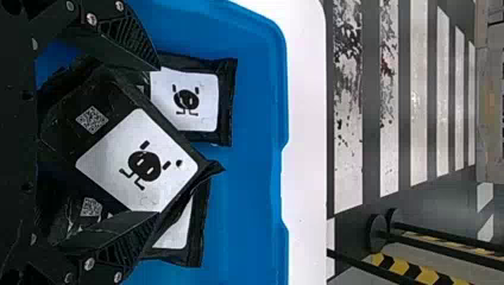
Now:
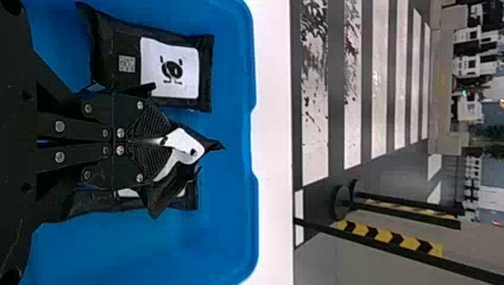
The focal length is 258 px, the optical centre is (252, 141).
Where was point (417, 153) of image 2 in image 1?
[464, 181]
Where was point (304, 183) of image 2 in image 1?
[336, 211]
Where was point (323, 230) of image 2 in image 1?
[356, 265]
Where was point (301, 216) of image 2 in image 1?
[332, 247]
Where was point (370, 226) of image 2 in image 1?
[411, 262]
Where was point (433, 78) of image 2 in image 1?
[480, 100]
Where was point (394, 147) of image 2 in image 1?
[436, 174]
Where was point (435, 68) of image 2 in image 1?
[482, 88]
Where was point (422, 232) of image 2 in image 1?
[474, 275]
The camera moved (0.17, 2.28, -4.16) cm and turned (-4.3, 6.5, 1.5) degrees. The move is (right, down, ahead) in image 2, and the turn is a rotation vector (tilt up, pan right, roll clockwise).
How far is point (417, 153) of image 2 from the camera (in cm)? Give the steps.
Match in image 1: (464, 181)
Lens distortion: small
Without the rotation = (464, 181) rotated by (4.3, -6.5, -1.5) degrees = (418, 154)
Shift in x = 418 - 417 = 1 px, too small to triangulate
Depth by eye ~ 479.4 cm
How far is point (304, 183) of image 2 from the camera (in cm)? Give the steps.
Match in image 1: (336, 211)
Lens distortion: small
Without the rotation = (336, 211) rotated by (4.3, -6.5, -1.5) degrees = (305, 187)
Shift in y = 187 - 183 = 4 px, too small to triangulate
Depth by eye ~ 194.4 cm
